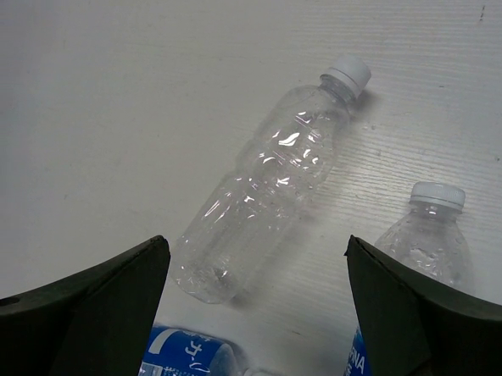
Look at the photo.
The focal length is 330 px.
After exchanging the two side halves of this picture, would the left half contain the white cap @ (349,69)?
A) no
B) yes
Answer:
B
From the camera's perspective, if the gripper moves sideways to knock the white cap @ (349,69) aside, is the gripper side farthest from the white cap @ (349,69) its left or right?
A) left
B) right
Answer:
A
